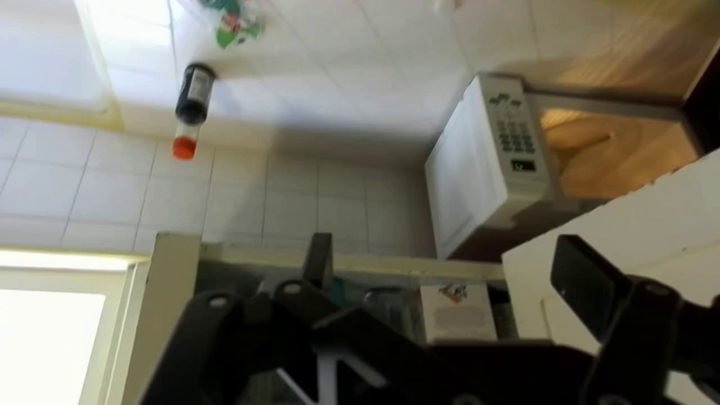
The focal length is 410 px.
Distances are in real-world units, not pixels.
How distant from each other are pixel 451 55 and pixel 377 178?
1.176 feet

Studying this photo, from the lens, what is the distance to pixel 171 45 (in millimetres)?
629

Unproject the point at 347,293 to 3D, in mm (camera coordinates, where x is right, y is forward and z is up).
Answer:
(-22, 583, -126)

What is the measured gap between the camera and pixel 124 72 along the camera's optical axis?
677 mm

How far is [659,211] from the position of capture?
0.366 m

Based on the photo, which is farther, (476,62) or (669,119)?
(669,119)

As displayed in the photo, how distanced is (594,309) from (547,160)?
1.795ft

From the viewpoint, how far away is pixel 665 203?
0.363m

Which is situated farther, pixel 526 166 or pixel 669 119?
pixel 669 119

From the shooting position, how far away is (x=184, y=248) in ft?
1.442

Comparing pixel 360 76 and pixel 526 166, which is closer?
pixel 526 166

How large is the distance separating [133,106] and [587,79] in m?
0.813

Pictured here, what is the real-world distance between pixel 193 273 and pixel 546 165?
0.508 meters

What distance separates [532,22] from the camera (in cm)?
61.9

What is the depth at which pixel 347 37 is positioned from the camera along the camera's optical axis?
630 mm

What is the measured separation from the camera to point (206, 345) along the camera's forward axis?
0.299 ft

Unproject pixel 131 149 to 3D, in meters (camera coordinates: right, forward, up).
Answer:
(-0.453, 0.810, 0.108)

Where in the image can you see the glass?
(337, 291)
